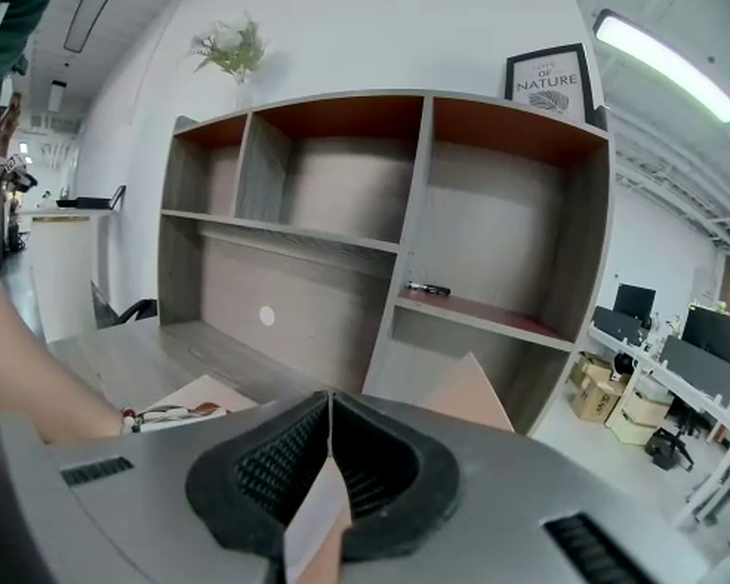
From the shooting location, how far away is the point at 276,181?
0.436 metres

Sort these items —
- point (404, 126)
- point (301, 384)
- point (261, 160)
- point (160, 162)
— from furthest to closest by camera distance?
1. point (160, 162)
2. point (301, 384)
3. point (261, 160)
4. point (404, 126)

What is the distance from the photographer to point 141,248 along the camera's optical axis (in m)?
0.734

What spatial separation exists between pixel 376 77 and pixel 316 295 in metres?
0.499

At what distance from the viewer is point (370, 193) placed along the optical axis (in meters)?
0.414

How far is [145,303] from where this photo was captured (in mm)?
611

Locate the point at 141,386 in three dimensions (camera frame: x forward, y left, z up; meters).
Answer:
(0.305, 0.445, -0.204)

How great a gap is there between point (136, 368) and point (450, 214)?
28.83 inches

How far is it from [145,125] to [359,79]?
120.4cm

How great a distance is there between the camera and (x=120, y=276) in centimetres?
87.3

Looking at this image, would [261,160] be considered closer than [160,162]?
Yes

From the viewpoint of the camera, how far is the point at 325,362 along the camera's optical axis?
0.500 meters

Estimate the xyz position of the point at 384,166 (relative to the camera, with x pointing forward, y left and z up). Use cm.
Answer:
(39.7, -4.2, 23.9)

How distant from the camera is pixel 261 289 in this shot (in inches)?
20.68

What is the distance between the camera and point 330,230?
451 mm

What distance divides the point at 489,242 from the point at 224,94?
0.864 m

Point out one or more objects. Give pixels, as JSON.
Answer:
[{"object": "small plant", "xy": [233, 49]}]

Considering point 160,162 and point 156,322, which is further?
point 160,162
